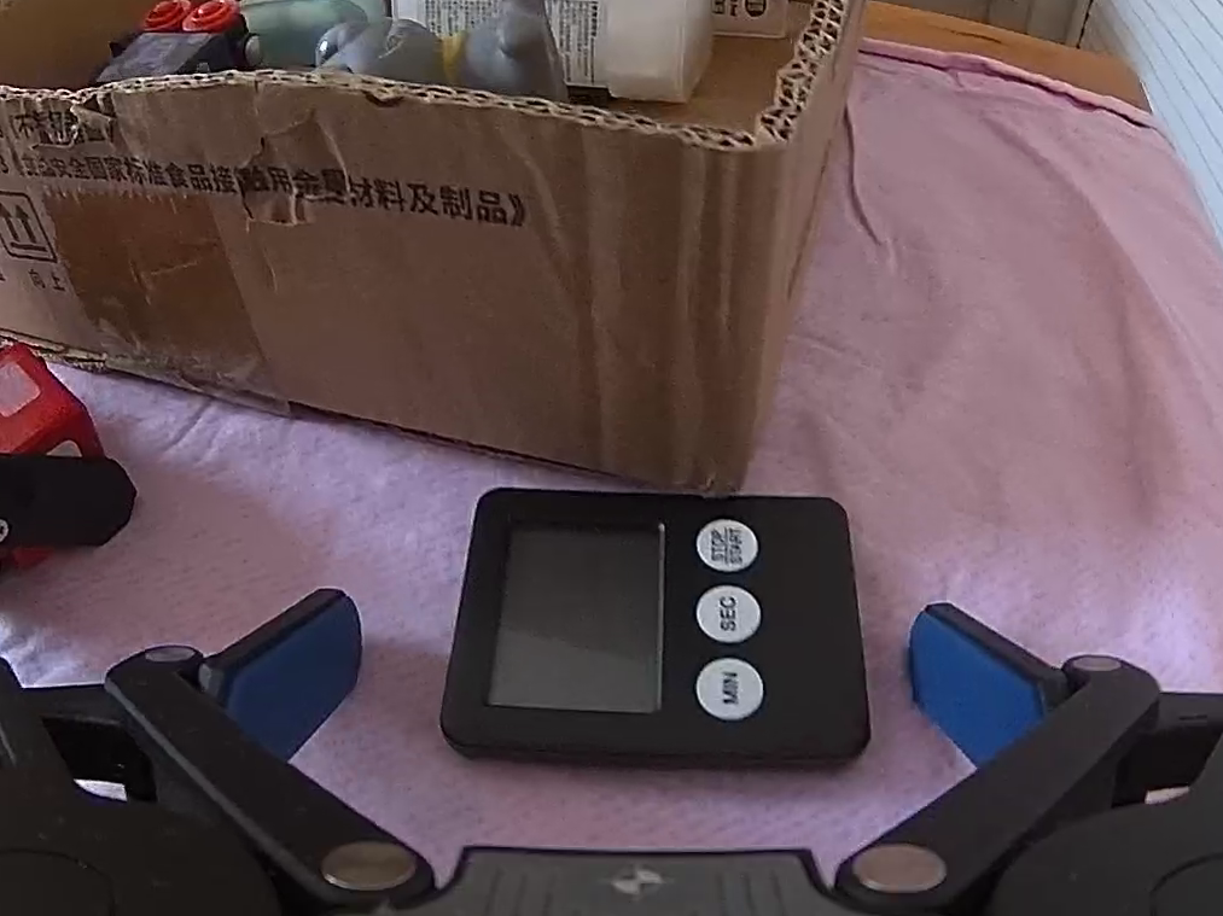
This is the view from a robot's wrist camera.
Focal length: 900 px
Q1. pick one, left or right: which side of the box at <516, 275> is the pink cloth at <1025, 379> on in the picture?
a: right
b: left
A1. a

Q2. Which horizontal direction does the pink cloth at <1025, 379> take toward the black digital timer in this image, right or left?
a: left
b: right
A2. a

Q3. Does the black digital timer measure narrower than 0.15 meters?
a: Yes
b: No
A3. a

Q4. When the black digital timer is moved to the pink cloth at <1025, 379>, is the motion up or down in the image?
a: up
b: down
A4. a

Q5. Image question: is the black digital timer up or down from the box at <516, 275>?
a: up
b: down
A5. b

